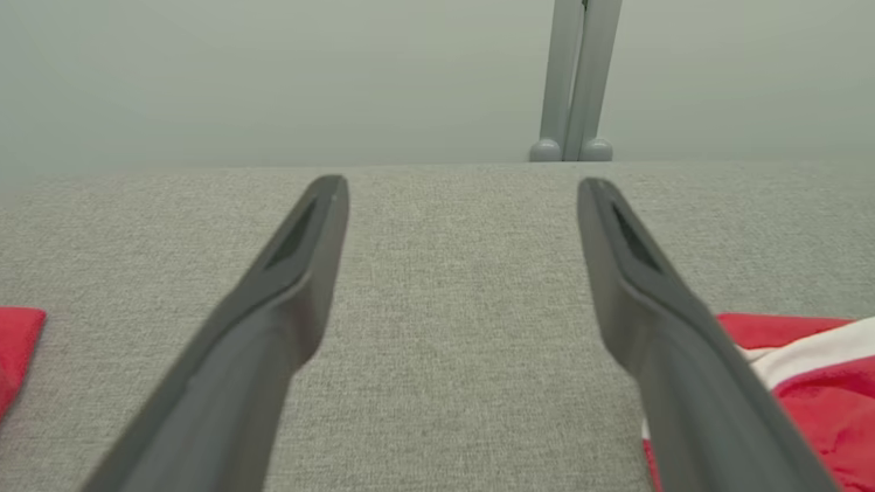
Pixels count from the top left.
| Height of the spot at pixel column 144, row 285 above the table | 0.0 centimetres |
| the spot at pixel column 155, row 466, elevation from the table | 14.1 centimetres |
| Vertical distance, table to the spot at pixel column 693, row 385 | 13.8 centimetres |
